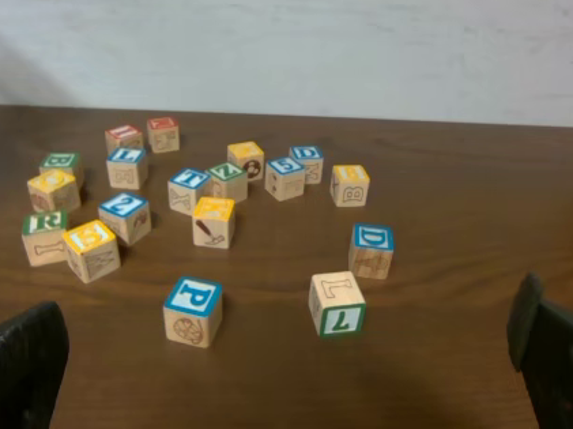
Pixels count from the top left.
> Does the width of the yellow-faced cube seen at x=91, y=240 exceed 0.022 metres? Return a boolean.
True
